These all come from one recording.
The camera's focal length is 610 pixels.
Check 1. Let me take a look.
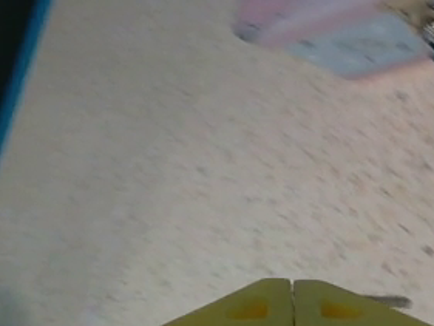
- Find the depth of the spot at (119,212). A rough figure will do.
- approx. 18 inches
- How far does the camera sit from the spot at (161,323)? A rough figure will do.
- approx. 16 inches
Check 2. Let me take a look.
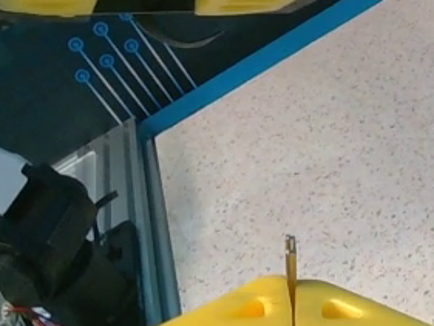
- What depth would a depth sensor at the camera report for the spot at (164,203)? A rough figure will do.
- approx. 25 inches
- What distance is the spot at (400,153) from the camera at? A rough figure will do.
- approx. 20 inches
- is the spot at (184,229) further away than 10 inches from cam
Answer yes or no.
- yes
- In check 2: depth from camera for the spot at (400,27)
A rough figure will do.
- approx. 25 inches
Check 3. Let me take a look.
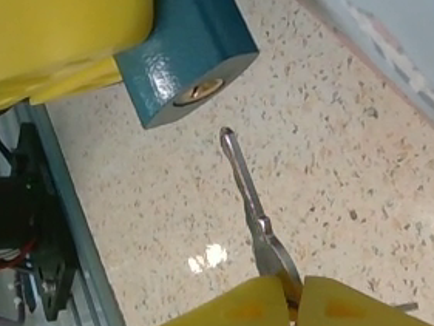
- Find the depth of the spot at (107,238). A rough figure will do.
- approx. 17 inches
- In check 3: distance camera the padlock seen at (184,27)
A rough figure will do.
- approx. 3 inches
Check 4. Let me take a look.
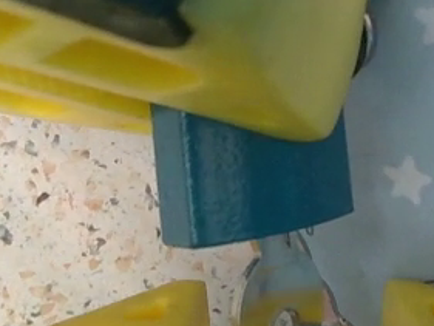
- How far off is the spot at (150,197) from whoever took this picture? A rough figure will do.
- approx. 6 inches
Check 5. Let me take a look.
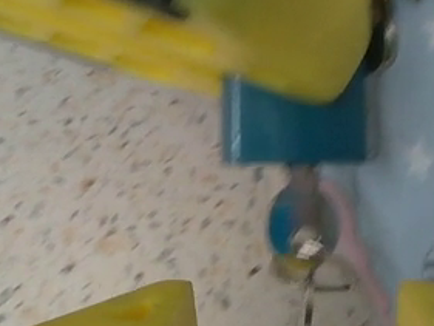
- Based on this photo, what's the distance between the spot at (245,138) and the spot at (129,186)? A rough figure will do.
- approx. 4 inches
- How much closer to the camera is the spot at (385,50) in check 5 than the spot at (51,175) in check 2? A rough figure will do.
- 15 inches
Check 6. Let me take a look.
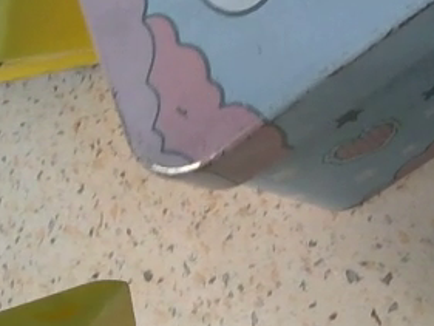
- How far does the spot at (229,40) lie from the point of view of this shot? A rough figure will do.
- approx. 4 inches
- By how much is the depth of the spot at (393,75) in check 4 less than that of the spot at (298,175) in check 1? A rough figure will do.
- 10 inches
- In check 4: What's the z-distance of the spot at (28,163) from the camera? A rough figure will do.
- approx. 6 inches
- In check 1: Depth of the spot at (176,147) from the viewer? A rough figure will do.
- approx. 17 inches
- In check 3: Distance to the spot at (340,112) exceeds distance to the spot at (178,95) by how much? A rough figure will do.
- approx. 5 inches
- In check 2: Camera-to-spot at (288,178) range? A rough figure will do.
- approx. 22 inches
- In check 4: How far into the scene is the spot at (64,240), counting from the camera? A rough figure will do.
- approx. 6 inches
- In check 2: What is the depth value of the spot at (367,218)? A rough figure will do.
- approx. 19 inches
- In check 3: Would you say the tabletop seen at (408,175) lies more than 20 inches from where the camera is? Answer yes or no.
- no
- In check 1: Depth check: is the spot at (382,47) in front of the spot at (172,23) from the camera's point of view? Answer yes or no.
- yes
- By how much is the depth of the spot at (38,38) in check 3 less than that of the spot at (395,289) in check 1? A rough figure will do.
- 7 inches
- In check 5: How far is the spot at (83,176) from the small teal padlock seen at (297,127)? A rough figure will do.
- approx. 4 inches
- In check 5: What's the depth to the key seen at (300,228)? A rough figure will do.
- approx. 4 inches
